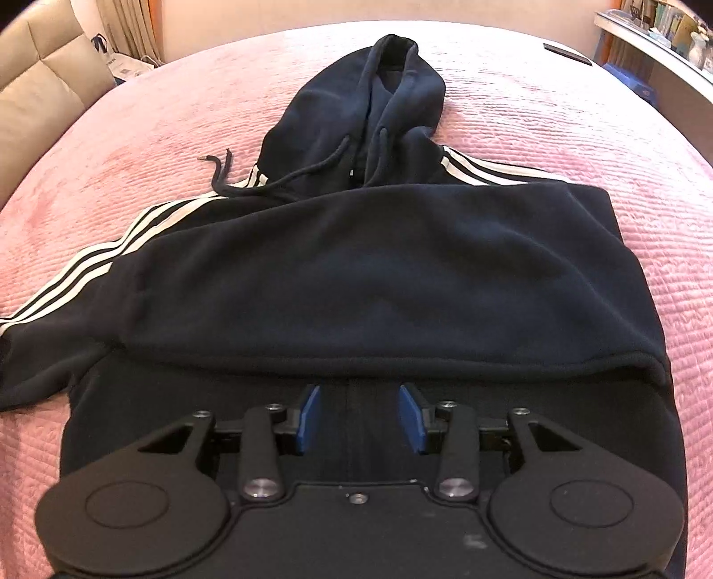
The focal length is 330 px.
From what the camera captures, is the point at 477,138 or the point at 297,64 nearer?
the point at 477,138

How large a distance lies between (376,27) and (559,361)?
987 mm

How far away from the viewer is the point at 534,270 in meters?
0.210

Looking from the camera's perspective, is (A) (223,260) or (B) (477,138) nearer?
(A) (223,260)

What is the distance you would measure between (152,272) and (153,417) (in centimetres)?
12.8

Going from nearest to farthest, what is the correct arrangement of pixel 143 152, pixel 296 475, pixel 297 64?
pixel 296 475 < pixel 143 152 < pixel 297 64

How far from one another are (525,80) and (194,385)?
66.1 cm

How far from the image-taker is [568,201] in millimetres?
238

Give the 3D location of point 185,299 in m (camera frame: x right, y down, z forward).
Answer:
(-0.133, -0.006, 0.222)

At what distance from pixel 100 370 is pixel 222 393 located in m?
0.114

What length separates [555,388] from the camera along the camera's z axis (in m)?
0.169

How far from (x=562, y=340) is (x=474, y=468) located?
160 mm

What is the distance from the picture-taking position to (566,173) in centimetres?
28.2

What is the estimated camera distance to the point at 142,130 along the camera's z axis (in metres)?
0.447

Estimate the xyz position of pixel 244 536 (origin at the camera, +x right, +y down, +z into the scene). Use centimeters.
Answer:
(-2.0, 3.8, 4.2)

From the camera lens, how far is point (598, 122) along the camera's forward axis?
362 millimetres

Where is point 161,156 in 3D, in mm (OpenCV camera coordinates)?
(-283, -212, 366)

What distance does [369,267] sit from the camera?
22.4 cm

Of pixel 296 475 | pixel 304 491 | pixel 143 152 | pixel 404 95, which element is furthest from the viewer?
pixel 143 152

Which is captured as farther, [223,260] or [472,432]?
[223,260]

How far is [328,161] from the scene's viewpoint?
0.266 meters

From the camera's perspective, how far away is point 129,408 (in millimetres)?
175

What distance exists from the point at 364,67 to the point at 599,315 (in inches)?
14.79
